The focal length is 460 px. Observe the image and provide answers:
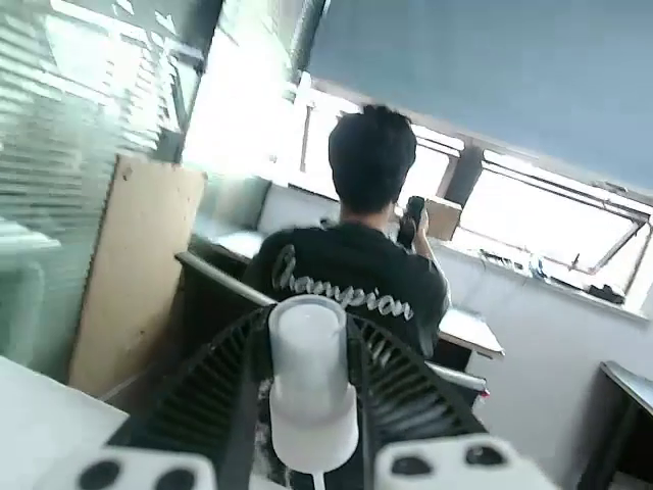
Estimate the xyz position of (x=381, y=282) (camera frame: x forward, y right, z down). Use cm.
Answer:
(77.4, 7.2, 6.2)

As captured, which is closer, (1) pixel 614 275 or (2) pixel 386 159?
(2) pixel 386 159

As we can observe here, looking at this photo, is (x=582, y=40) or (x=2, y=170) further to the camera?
(x=582, y=40)

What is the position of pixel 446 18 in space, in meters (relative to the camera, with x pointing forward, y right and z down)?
(2.004, 0.469, -0.982)

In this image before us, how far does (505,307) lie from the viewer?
6.945 ft

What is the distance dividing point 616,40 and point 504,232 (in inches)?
36.42

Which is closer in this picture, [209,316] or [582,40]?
[209,316]

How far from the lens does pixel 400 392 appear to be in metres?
0.10

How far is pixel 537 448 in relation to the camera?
2153 mm

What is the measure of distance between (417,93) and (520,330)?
1.17 metres

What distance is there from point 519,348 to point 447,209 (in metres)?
0.72

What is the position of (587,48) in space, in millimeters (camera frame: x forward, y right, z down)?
(1913, 1033, -817)

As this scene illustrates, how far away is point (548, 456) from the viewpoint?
7.041 ft

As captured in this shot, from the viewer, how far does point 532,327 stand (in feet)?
6.90

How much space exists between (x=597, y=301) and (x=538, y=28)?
1.20 metres

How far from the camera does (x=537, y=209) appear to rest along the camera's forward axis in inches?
87.93

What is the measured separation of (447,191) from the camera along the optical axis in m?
2.29

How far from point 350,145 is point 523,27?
60.40 inches

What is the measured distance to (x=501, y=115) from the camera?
2.02 meters

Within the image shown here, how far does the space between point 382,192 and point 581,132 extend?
151.3cm

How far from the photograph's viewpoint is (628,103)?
1917 mm
